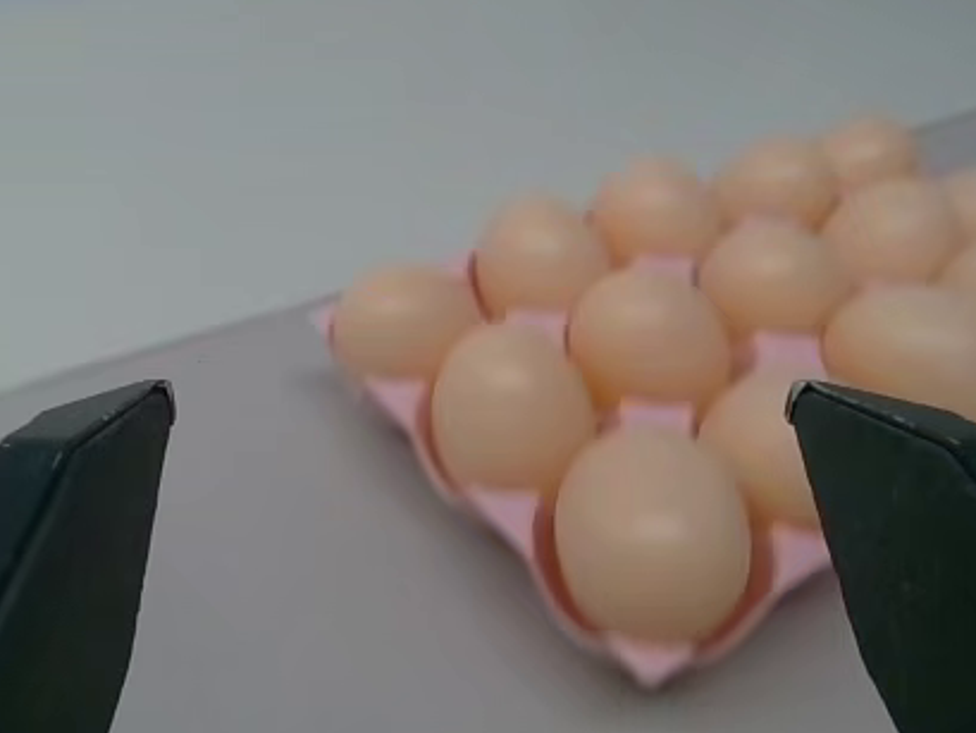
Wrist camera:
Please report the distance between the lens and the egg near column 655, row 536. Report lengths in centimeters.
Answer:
roughly 19.1 cm
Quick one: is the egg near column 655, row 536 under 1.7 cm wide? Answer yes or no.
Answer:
no
